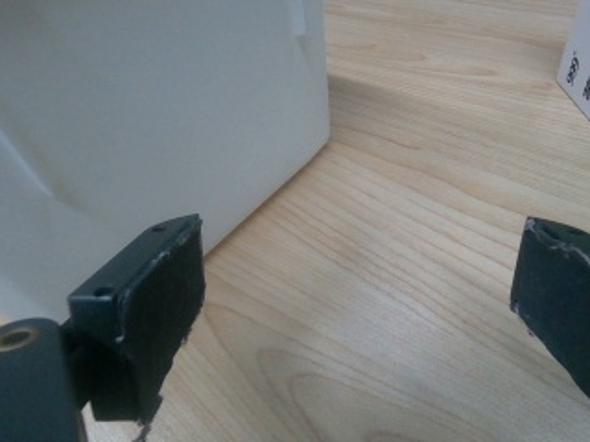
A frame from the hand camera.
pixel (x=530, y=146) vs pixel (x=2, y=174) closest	Pixel (x=2, y=174)
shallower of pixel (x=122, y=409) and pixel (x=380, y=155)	Pixel (x=122, y=409)
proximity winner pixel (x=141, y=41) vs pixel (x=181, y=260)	Pixel (x=181, y=260)
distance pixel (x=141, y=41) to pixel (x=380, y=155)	130 millimetres
